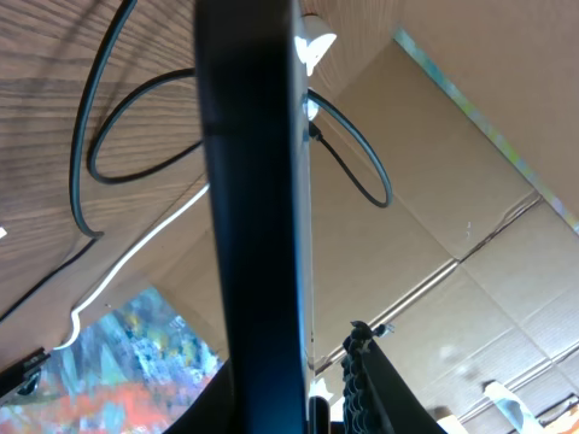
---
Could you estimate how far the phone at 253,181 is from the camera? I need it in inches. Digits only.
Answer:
1.9
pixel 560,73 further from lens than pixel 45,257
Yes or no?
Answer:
Yes
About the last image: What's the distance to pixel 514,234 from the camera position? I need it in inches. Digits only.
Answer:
32.1
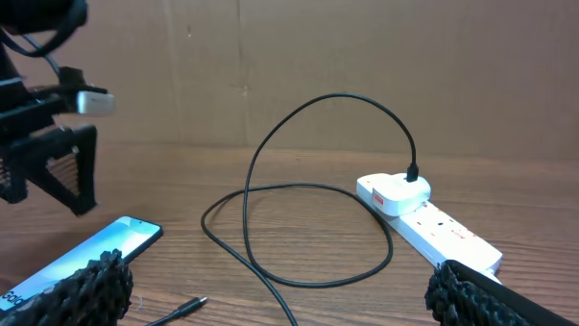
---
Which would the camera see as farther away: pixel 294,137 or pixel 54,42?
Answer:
pixel 294,137
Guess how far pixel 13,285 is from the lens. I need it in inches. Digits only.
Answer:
12.9
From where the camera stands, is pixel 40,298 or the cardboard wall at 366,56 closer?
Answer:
pixel 40,298
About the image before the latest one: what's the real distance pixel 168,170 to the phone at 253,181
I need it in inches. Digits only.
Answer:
14.5
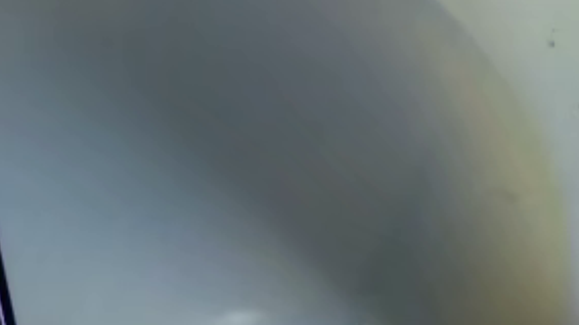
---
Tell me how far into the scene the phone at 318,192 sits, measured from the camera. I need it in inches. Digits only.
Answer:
2.7
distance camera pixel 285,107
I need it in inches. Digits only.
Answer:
2.6
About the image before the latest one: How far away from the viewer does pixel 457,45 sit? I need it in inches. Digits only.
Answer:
20.7
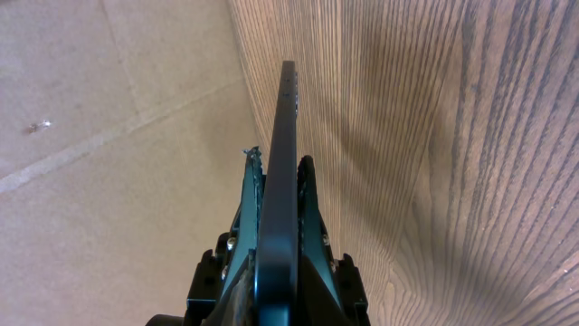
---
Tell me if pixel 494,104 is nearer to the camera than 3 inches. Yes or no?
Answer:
No
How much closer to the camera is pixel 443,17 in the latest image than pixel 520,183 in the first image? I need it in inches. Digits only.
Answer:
23.6
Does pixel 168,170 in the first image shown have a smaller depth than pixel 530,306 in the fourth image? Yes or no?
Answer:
No
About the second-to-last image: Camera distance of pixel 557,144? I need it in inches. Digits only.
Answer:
2.7
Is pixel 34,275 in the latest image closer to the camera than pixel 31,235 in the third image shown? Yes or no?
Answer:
No
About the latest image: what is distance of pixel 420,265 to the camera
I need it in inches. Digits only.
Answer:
14.0
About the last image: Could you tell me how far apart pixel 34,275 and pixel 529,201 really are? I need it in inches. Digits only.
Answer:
18.9
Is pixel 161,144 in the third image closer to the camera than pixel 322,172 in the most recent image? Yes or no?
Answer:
Yes
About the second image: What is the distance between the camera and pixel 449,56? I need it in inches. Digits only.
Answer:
21.0
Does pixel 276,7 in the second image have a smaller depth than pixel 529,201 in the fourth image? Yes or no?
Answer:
No
